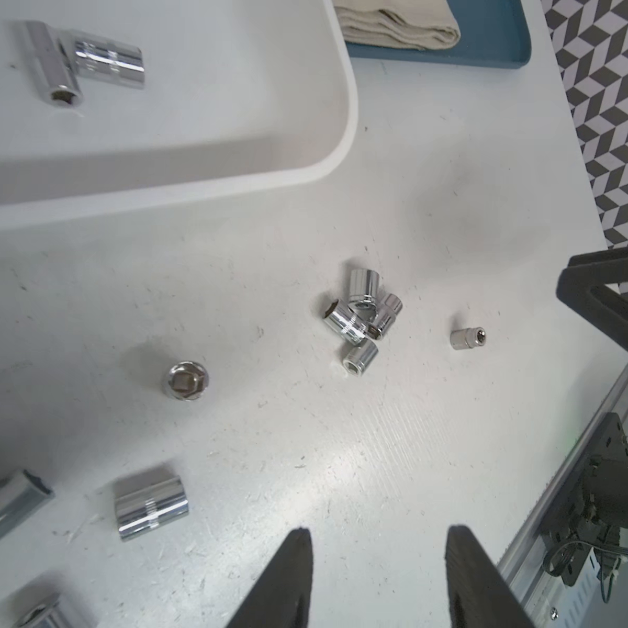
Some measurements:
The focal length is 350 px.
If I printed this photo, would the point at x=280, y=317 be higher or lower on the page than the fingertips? higher
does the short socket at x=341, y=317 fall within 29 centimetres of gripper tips yes
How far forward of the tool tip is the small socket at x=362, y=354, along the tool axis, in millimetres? about 133 millimetres
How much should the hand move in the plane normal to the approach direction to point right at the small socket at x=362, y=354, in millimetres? 6 millimetres to the right; 28 millimetres down
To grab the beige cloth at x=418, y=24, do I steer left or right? right
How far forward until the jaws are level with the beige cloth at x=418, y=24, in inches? about 10.7 inches
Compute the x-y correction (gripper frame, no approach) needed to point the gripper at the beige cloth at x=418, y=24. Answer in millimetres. 49 millimetres to the right; 160 millimetres up
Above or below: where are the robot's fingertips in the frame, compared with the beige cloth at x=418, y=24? below
